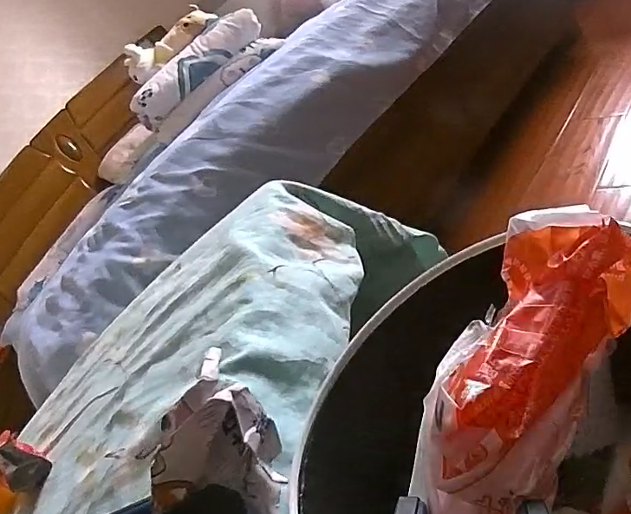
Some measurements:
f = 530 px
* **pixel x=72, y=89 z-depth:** 270.5 centimeters
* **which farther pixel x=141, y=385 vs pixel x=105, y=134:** pixel x=105, y=134
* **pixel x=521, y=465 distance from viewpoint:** 10.4 centimeters
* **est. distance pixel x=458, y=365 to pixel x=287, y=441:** 15.4 centimeters
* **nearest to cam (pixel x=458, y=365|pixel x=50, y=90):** pixel x=458, y=365
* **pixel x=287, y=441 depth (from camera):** 25.4 centimeters
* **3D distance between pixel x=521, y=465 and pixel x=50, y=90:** 314.5 centimeters
